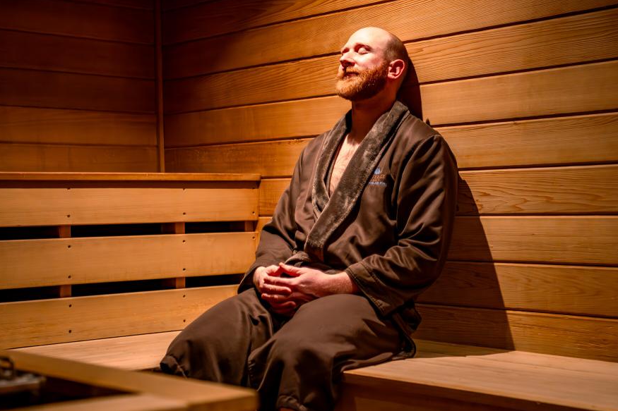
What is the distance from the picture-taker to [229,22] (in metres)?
3.67

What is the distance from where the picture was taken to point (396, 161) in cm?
265

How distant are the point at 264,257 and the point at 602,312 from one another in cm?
118

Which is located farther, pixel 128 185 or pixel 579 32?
pixel 128 185

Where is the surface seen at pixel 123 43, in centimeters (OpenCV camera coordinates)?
(-93, -82, 388)

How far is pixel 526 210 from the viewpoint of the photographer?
271cm

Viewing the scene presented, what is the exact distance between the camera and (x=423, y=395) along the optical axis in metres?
2.23

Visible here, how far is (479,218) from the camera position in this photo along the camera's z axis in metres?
2.83

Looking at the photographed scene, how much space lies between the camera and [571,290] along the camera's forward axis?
2.62 metres

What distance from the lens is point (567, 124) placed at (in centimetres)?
261

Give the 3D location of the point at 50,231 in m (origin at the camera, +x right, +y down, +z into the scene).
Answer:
(-1.02, 0.10, 3.05)

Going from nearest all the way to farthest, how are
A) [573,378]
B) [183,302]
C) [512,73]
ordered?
[573,378] < [512,73] < [183,302]

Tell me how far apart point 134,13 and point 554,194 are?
2.33 metres

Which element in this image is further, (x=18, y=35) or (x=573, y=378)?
(x=18, y=35)

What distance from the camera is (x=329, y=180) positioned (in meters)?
2.84

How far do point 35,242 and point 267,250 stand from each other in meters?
0.90

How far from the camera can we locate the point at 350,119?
299 centimetres

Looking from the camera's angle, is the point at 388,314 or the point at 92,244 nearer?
the point at 388,314

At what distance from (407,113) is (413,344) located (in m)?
0.83

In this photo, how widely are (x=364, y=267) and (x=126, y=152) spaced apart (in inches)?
71.8

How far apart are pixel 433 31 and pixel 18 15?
1937mm

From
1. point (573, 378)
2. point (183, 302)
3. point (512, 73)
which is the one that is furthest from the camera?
point (183, 302)

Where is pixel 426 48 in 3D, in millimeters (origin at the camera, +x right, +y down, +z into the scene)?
(450, -601, 2958)
